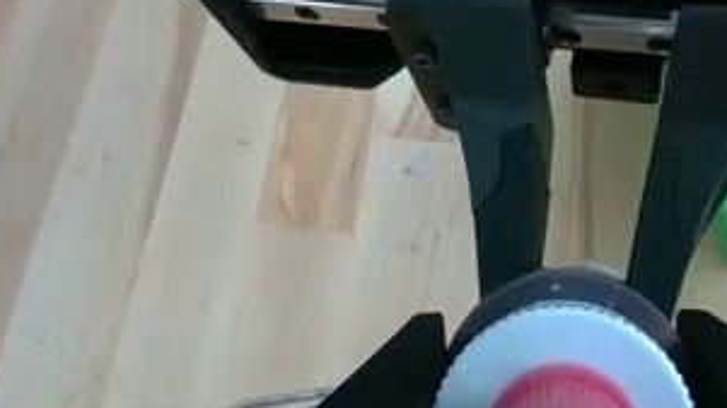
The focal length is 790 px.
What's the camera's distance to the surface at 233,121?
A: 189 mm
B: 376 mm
B
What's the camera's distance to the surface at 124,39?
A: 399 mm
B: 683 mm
A
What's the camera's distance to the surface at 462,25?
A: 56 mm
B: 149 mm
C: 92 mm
B
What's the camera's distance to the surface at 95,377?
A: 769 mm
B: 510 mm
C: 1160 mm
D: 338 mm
D
